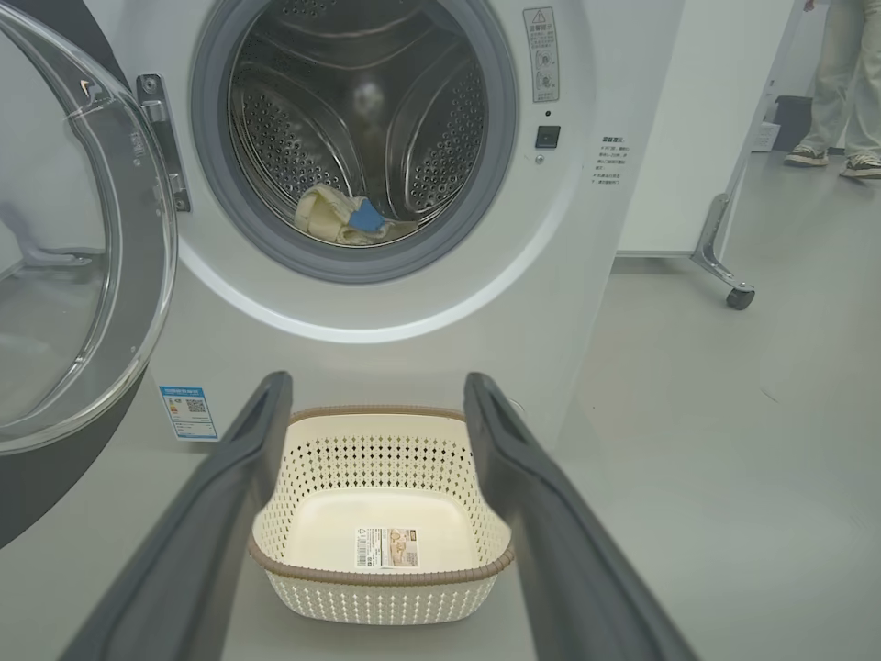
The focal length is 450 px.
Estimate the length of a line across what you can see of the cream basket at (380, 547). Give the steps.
Real size ≈ 23.7 cm
Opposite edges: (380, 407), (380, 623)
Size in pixels = 623 − 407 = 216 px
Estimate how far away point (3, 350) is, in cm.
29.4
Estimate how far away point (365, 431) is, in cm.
59.5
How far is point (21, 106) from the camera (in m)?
0.286
